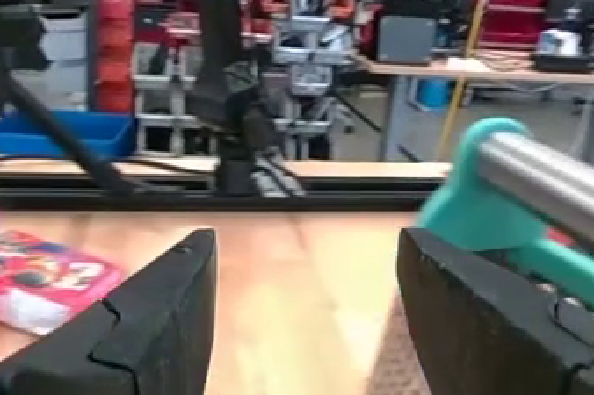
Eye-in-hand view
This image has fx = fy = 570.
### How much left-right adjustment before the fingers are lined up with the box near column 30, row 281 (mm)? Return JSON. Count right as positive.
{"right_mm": -189}

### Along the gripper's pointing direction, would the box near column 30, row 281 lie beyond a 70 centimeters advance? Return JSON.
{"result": false}

